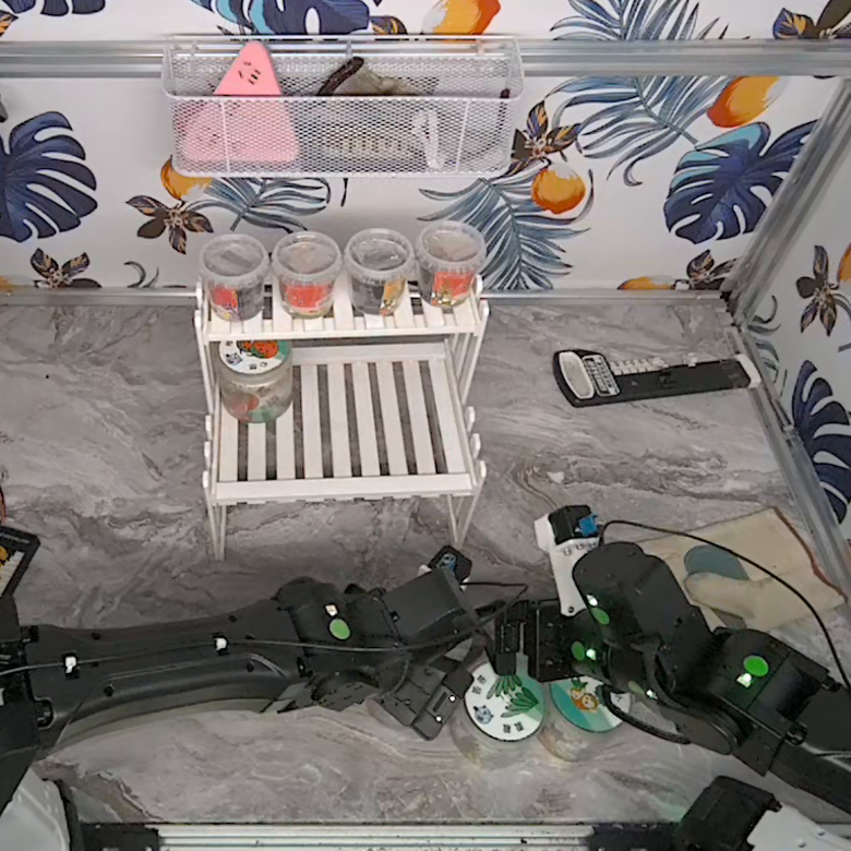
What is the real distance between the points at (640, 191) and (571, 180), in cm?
10.2
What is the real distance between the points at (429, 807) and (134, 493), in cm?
49.5
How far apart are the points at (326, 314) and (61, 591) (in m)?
0.450
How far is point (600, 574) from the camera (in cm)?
61.0
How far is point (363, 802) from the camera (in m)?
0.802
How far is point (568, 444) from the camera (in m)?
1.078
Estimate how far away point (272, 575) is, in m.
0.963
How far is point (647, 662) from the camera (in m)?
0.581
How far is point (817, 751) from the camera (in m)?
0.512
